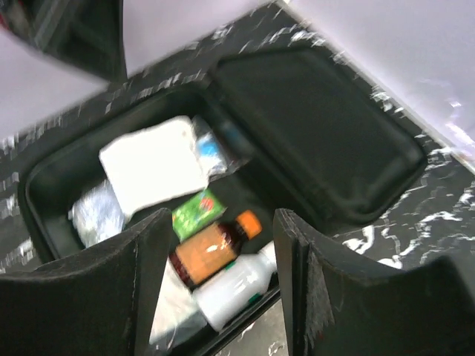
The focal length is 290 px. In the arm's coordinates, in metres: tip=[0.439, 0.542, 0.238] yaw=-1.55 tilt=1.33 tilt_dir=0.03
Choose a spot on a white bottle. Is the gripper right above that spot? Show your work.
White bottle: pixel (245, 279)
Going straight down, the gripper lands at: (232, 266)
Gap right in the picture ≈ 0.013 m
Gap up in the picture ≈ -0.013 m
Picture right, in the arm's axes = (cos(yaw), sin(yaw)) = (cos(-1.55), sin(-1.55)) = (0.021, -1.000)
Picture up, in the arm's axes = (-sin(yaw), cos(yaw)) = (1.000, 0.021)
Move = gap right × picture right + gap up × picture up = 0.013 × (0.021, -1.000) + (-0.013) × (1.000, 0.021) = (-0.013, -0.013) m
Goal = tip + move = (0.439, 0.542) + (-0.013, -0.013) = (0.426, 0.529) m
Distance to move = √((-0.013)² + (-0.013)²) = 0.018 m
Lined up (within 0.02 m)? 0.018 < 0.02, so yes
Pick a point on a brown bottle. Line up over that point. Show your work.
Brown bottle: pixel (215, 246)
Going straight down, the gripper lands at: (232, 266)
Gap right in the picture ≈ -0.018 m
Gap up in the picture ≈ 0.019 m
Picture right, in the arm's axes = (cos(yaw), sin(yaw)) = (cos(-1.55), sin(-1.55)) = (0.021, -1.000)
Picture up, in the arm's axes = (-sin(yaw), cos(yaw)) = (1.000, 0.021)
Move = gap right × picture right + gap up × picture up = -0.018 × (0.021, -1.000) + 0.019 × (1.000, 0.021) = (0.019, 0.018) m
Goal = tip + move = (0.439, 0.542) + (0.019, 0.018) = (0.458, 0.560) m
Distance to move = √(0.019² + 0.018²) = 0.026 m
Lined up before moving (within 0.02 m)? 0.026 ≥ 0.02, so no
